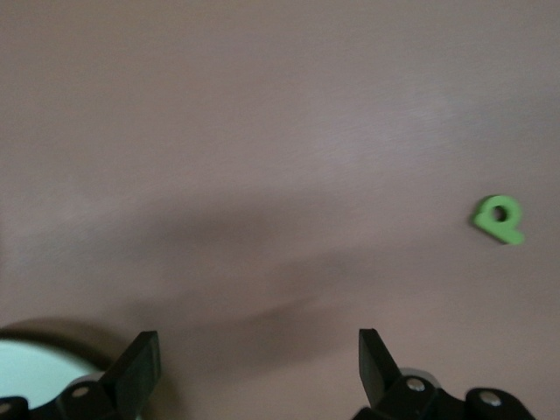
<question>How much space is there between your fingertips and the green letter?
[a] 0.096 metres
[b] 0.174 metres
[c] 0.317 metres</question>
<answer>b</answer>
